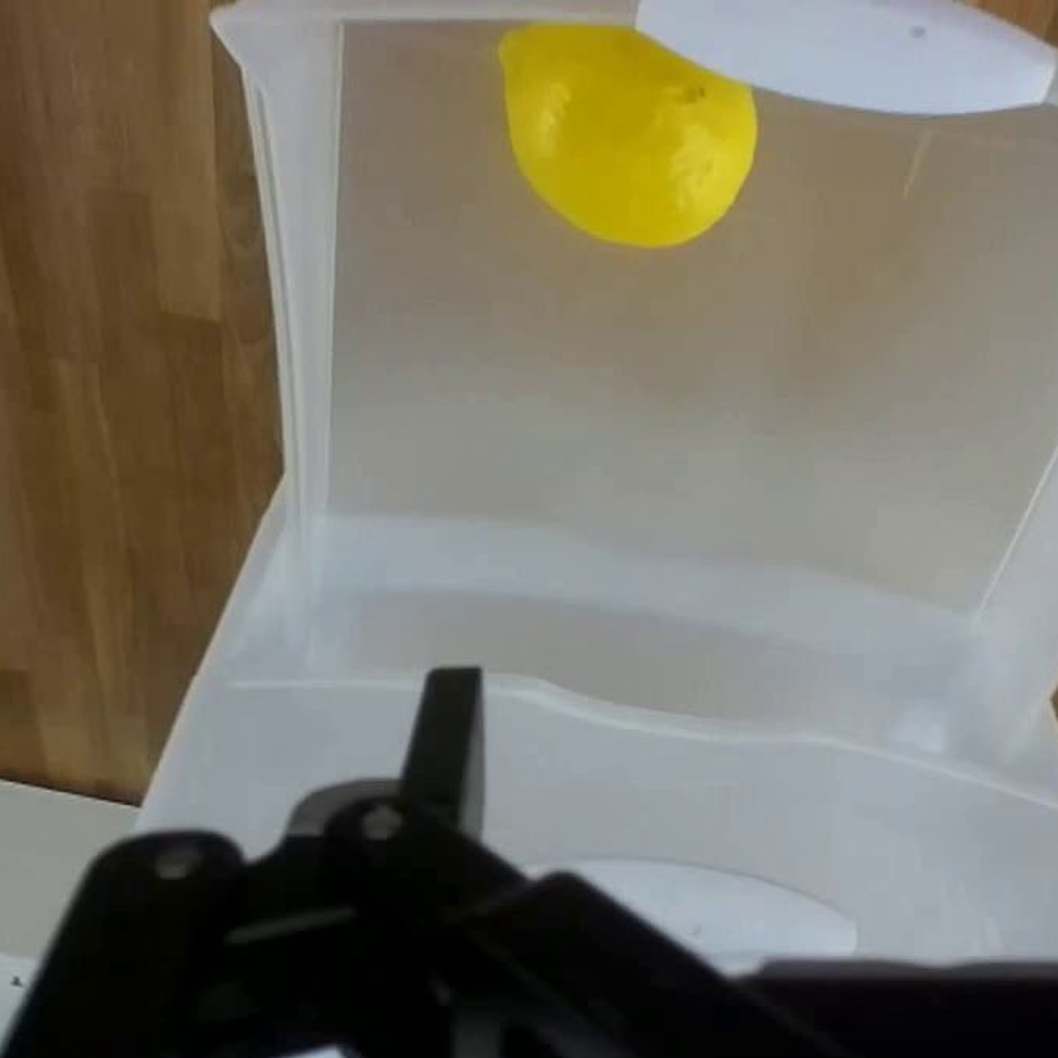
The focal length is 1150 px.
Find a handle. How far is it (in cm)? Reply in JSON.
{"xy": [898, 57], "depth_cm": 23.2}
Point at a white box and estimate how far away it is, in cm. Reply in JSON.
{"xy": [18, 838], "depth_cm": 65.9}
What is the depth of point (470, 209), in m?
0.325
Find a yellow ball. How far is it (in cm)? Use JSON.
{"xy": [632, 123], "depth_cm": 25.8}
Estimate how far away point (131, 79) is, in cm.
44.3
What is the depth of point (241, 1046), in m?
0.111
